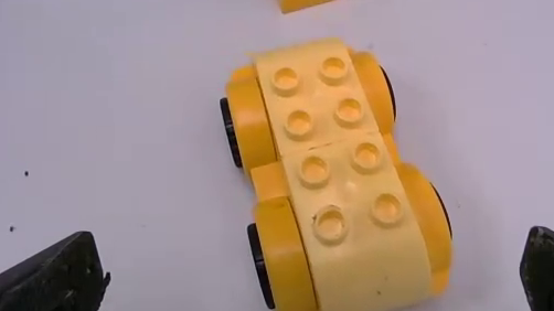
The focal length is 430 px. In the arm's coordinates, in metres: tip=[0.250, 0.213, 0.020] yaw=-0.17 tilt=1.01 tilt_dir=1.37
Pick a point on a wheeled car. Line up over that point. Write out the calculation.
Wheeled car: pixel (336, 191)
Spot straight below the gripper: (309, 272)
Offset right in the image ≈ 0.007 m
Offset up in the image ≈ 0.022 m
Image right, in the arm's axes = (cos(yaw), sin(yaw)) = (cos(-0.17), sin(-0.17)) = (0.986, -0.169)
Image up, in the arm's axes = (-sin(yaw), cos(yaw)) = (0.169, 0.986)
Move = offset right × image right + offset up × image up = 0.007 × (0.986, -0.169) + 0.022 × (0.169, 0.986) = (0.011, 0.021) m
Target = tip + move = (0.250, 0.213) + (0.011, 0.021) = (0.261, 0.234) m
Distance to move = √(0.011² + 0.021²) = 0.024 m
Lined up to begin with (within 0.02 m)? 0.024 ≥ 0.02, so no
